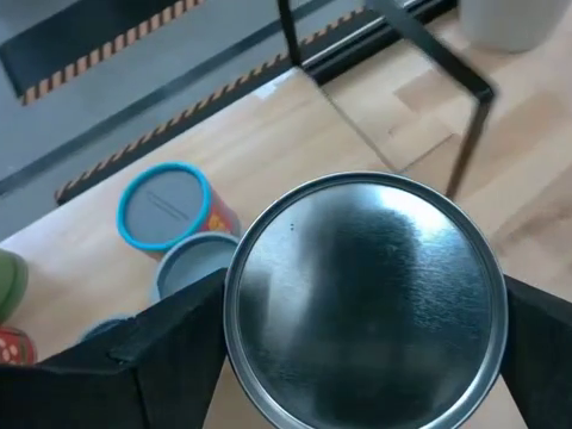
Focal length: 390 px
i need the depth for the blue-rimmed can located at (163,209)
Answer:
It's roughly 25.6 cm from the lens.
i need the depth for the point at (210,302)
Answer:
It's roughly 8.7 cm from the lens.
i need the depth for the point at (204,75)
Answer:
It's roughly 161.5 cm from the lens.
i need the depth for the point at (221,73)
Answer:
It's roughly 160.0 cm from the lens.
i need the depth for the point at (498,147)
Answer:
It's roughly 33.1 cm from the lens.
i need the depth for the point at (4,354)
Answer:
It's roughly 26.5 cm from the lens.
